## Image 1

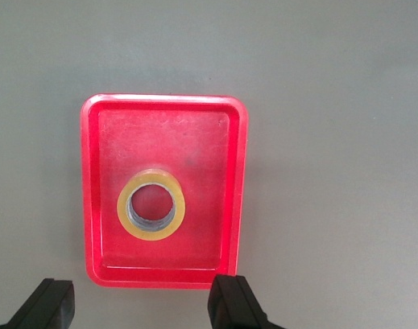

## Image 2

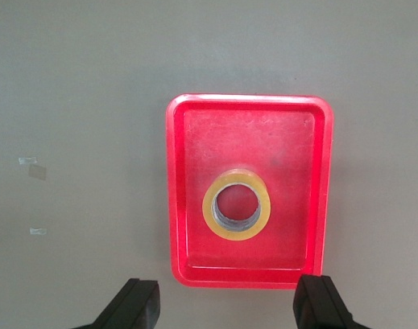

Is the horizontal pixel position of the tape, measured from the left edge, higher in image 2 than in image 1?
yes
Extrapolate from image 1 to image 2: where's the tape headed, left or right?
right
